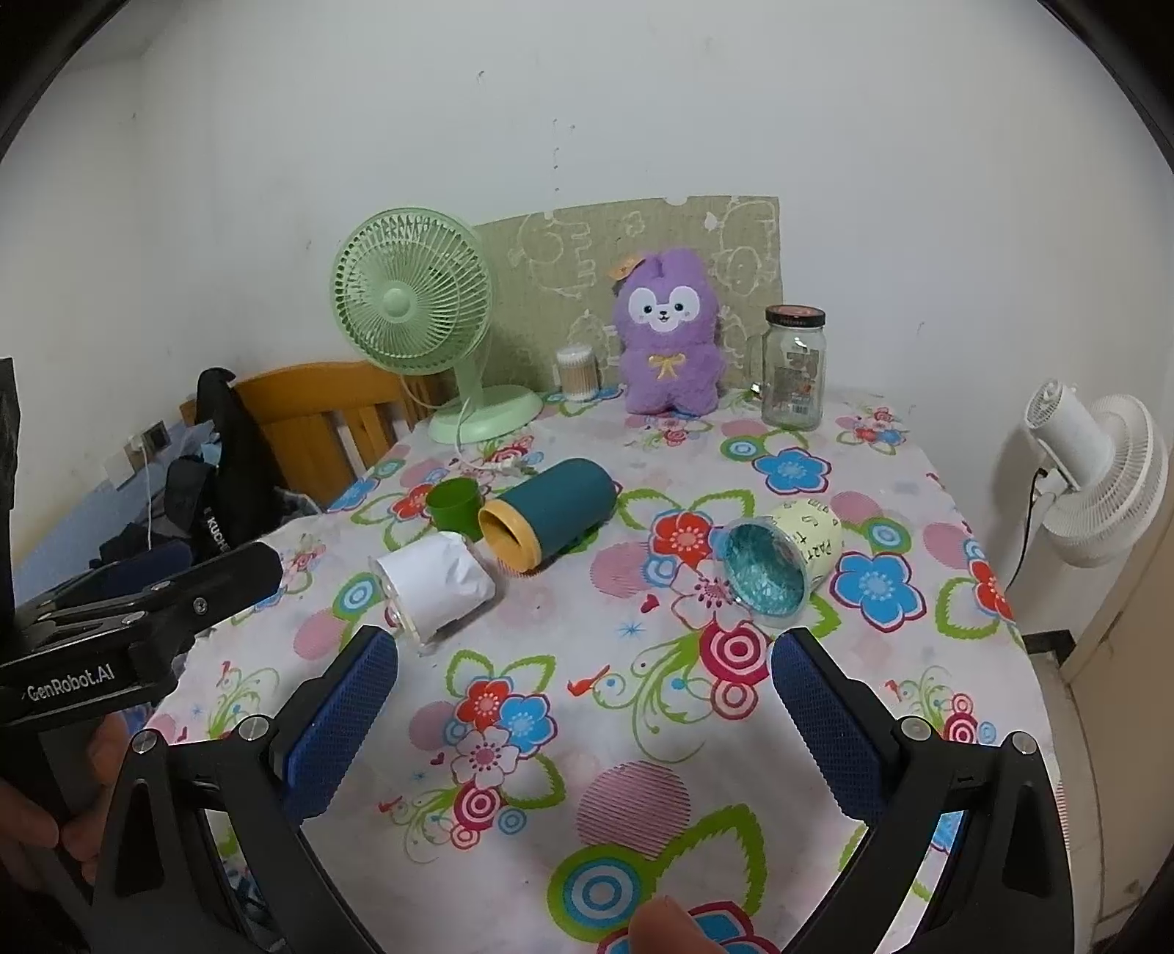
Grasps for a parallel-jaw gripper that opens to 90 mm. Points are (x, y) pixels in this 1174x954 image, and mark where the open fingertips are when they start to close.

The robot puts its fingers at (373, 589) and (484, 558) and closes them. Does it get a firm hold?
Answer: Yes

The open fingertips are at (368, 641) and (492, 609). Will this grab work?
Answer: No

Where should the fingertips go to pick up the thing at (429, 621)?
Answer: [[379, 602], [483, 552]]

